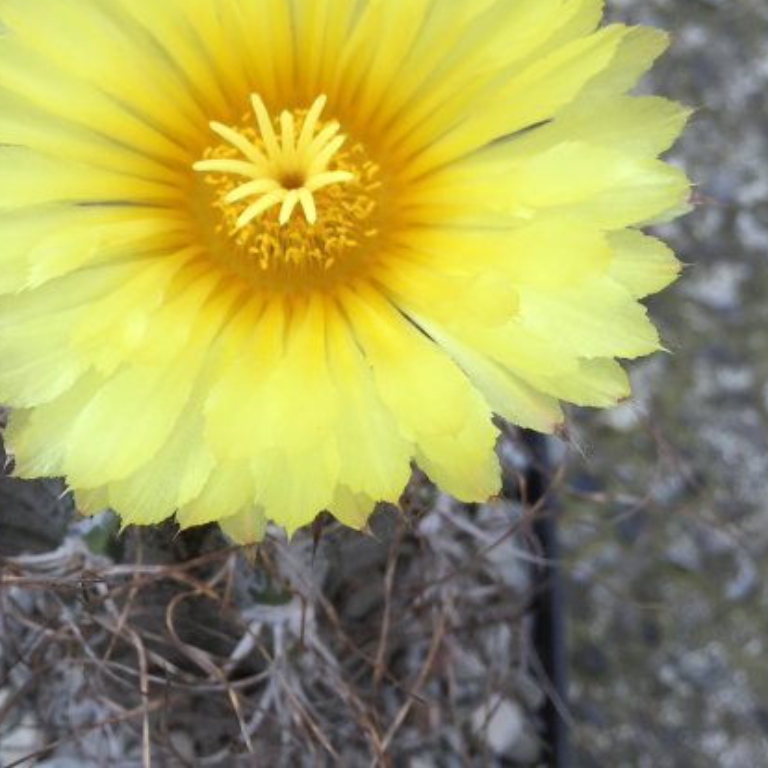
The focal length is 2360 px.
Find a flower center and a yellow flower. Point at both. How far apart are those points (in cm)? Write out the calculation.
Flower center: pixel (290, 193), depth ≈ 20.8 cm
Yellow flower: pixel (282, 175), depth ≈ 21.5 cm
Offset across the image ≈ 0.2 cm
Depth offset = 21.5 - 20.8 = 0.7 cm
Total distance = √(offset across the image² + depth offset²) = √(0.2² + 0.7²) = 0.7 cm
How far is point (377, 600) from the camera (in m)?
0.24
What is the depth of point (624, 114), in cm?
20.6
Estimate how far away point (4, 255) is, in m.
0.20
